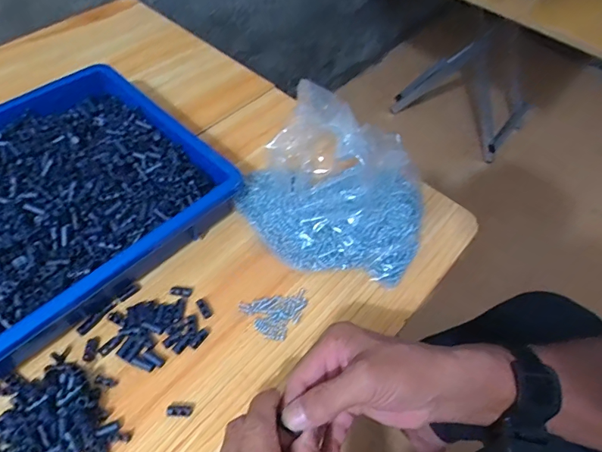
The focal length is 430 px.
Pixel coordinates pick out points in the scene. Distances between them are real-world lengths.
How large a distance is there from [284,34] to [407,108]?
46.6 cm

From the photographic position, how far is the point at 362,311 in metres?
0.410

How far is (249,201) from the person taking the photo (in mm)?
440

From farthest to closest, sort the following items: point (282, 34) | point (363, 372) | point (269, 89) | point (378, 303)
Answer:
point (282, 34) → point (269, 89) → point (378, 303) → point (363, 372)

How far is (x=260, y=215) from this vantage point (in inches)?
16.88

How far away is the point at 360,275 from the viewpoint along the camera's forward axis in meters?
0.415

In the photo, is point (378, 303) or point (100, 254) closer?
point (100, 254)

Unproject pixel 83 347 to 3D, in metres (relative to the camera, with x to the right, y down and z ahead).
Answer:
(-0.184, 0.103, 0.364)

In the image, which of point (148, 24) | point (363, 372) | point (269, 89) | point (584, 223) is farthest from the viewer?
point (584, 223)

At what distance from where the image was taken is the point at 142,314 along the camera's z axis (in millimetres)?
382

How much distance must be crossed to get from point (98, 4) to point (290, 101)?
360 mm

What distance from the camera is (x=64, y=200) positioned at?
393 millimetres

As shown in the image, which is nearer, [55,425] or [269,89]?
[55,425]

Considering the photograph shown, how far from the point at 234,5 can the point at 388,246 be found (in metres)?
0.695

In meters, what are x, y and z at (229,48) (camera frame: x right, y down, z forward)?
(-0.154, -0.385, 0.930)

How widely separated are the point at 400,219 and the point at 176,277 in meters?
0.222

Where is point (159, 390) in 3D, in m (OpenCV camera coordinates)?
(-0.116, 0.134, 0.351)

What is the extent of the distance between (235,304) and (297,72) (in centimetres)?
88.5

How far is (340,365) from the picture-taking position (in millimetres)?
309

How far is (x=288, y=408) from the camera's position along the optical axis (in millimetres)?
287

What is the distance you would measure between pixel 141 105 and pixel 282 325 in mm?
285

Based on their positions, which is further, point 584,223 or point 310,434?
point 584,223

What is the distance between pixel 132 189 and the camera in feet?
1.357
